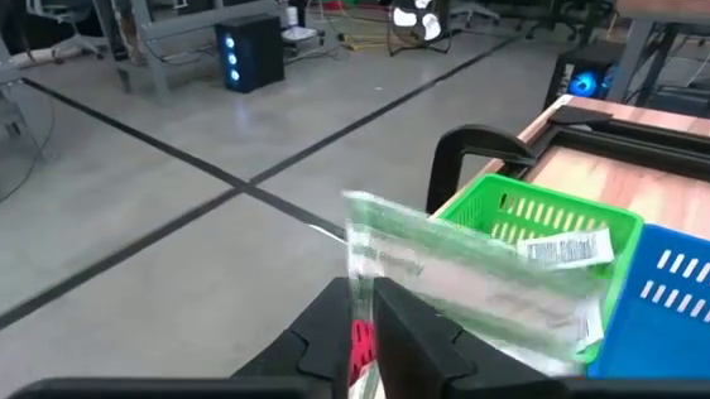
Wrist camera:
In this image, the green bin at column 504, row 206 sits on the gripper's right.
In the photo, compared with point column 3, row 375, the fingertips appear higher.
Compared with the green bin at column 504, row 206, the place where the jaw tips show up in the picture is lower.
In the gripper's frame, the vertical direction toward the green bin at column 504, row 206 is down.
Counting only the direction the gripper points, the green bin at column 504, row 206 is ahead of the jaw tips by 22 centimetres.
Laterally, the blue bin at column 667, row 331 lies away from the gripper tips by 22 centimetres right.
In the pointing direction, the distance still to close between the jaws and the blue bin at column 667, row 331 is 13 centimetres.
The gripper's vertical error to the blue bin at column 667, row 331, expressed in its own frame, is 10 centimetres down.
